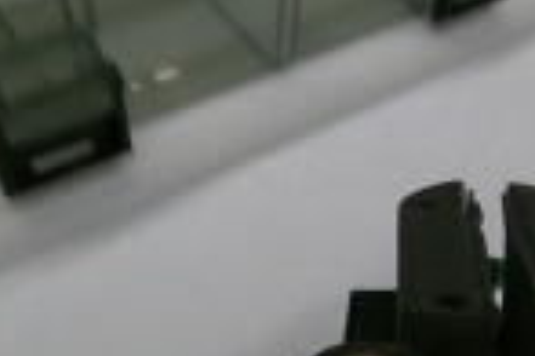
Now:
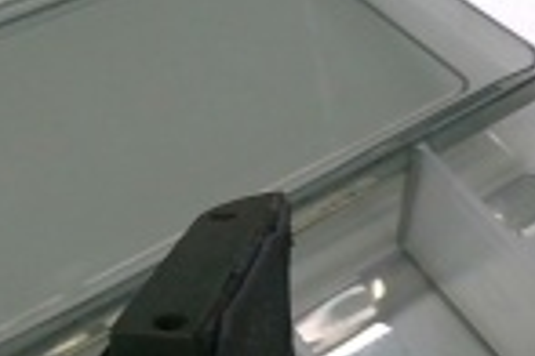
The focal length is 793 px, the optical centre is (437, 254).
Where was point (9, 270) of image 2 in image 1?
out of view
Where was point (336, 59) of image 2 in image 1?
out of view
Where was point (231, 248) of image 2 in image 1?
on the gripper
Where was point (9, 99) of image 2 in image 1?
out of view
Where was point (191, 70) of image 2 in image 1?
out of view
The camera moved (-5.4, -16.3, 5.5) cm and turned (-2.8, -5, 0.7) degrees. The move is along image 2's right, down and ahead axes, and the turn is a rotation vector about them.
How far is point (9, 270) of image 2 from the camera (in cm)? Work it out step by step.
Match in image 1: out of view, so can't triangulate
Depth ~ 18.3 cm
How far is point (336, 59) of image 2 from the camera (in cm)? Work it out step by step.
Match in image 1: out of view, so can't triangulate
Depth ~ 23.0 cm
